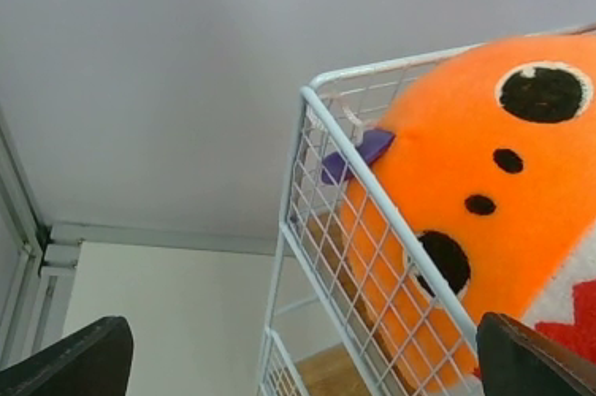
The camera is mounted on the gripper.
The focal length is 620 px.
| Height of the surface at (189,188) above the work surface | 7.4cm. |
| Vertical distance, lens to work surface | 61.6cm. |
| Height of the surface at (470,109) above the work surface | 49.8cm. |
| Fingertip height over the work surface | 48.0cm. |
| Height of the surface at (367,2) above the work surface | 32.0cm. |
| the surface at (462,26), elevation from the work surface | 30.5cm. |
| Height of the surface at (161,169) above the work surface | 10.5cm. |
